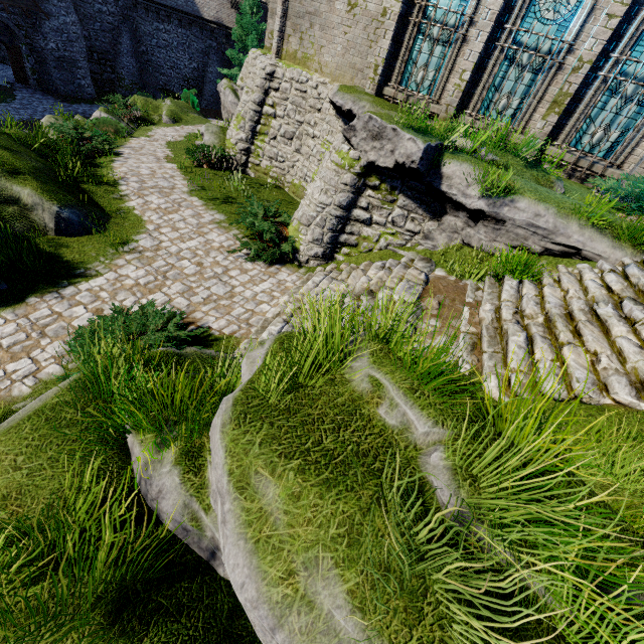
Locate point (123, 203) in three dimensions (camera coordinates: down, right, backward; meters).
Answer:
(-3.73, -6.28, -10.17)

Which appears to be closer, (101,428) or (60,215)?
(101,428)

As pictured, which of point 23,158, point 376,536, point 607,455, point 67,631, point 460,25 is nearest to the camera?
point 376,536

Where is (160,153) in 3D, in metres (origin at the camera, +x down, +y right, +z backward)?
(-8.07, -7.74, -15.42)

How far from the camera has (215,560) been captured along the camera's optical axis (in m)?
2.81

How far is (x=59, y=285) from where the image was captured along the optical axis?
729 cm

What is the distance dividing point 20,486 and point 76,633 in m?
1.34

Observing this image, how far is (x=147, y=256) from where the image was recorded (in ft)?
28.5

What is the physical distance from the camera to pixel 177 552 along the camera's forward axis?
2807 mm

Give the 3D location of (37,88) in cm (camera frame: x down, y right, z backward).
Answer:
(-1950, -2370, -2684)

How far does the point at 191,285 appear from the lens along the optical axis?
27.0ft

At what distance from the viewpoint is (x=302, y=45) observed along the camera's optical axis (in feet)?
42.2

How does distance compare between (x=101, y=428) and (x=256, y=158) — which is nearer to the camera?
(x=101, y=428)

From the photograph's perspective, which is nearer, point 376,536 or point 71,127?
point 376,536

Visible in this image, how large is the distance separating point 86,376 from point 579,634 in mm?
4763

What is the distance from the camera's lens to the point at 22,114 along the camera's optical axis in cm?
2183

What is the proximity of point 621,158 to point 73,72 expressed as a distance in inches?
1533

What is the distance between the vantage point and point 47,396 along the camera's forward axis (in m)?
3.62

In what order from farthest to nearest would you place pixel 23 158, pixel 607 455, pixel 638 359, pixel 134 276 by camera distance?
pixel 23 158 > pixel 134 276 > pixel 638 359 > pixel 607 455

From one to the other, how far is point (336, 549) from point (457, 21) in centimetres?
1408

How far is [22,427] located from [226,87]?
722 inches

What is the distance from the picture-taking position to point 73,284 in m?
7.41

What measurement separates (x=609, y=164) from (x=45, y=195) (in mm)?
15981
